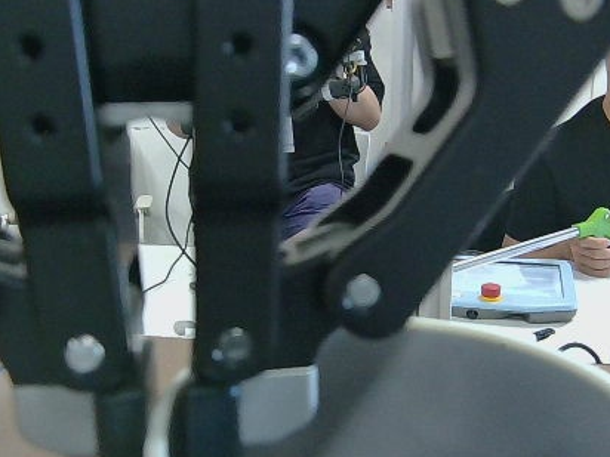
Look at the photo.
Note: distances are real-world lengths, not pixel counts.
The distance of the spot at pixel <22, 76> from the spot at pixel <286, 31> is about 33mm.
The spot at pixel <597, 201> has a depth from the camera of 1394mm.
The camera sees the spot at pixel <114, 445> at a depth of 103mm.
The spot at pixel <286, 31> appears at a camera distance of 89mm.
A straight line from the spot at pixel <245, 238> to the spot at pixel <597, 201> would be 1431mm long.
